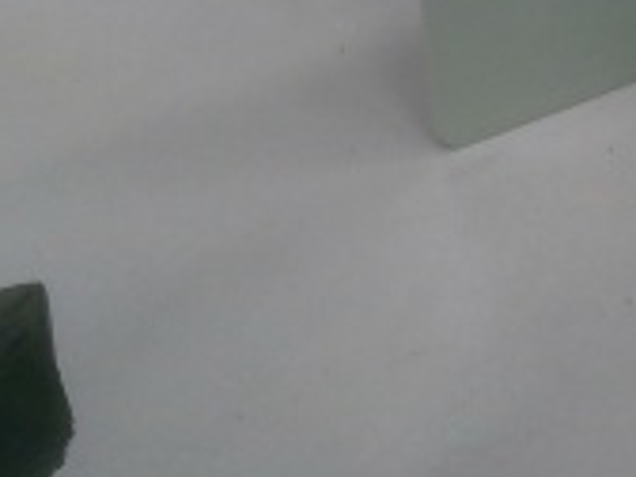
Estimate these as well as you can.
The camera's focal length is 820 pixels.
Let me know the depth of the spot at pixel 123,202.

204 millimeters

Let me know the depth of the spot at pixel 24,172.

212 millimeters

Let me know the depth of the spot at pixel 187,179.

211 millimeters

